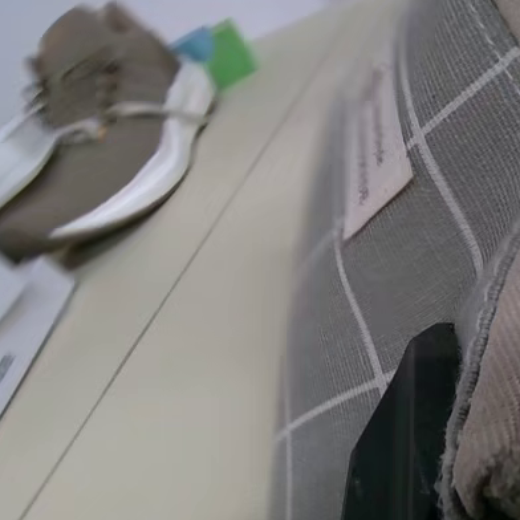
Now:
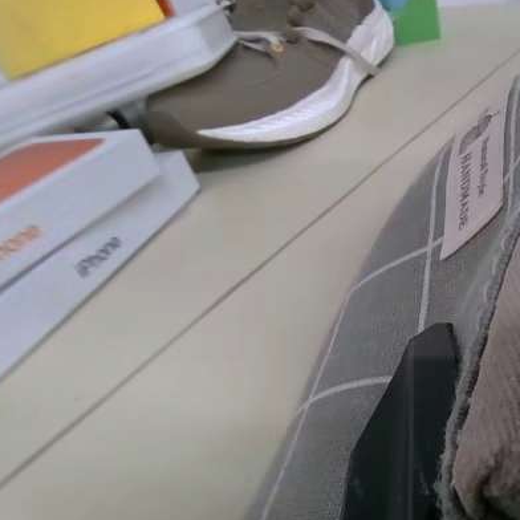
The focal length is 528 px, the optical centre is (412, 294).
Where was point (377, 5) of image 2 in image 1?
[184, 61]
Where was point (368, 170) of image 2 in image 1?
[218, 209]
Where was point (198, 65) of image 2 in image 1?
[25, 175]
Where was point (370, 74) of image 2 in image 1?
[203, 124]
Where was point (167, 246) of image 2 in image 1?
[60, 344]
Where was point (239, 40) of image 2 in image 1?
[59, 138]
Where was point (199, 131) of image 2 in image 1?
[52, 233]
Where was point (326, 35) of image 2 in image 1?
[142, 105]
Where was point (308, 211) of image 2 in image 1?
[175, 264]
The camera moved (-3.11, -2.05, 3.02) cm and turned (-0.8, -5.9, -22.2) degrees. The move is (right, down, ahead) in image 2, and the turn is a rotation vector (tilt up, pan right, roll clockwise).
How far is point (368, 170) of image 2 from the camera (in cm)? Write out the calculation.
In image 1: (218, 209)
Lens distortion: small
Corrected for the turn = (218, 209) rotated by (0.8, 5.9, 22.2) degrees = (322, 149)
Parallax in x = 322 - 368 = -46 px
Pixels from centre = 322 - 412 = -90 px
Depth = (focal length * move right - pixels from centre * move ahead) / parallax = (528 * (-3.11) - (-90) * 3.02) / (-46) = (-1642.08 - (-271.8)) / (-46) = -1370.28 / (-46) = 29.8 cm
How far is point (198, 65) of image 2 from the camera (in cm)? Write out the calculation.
In image 1: (25, 175)
Lens distortion: too large to triangulate
Depth: about 30.0 cm
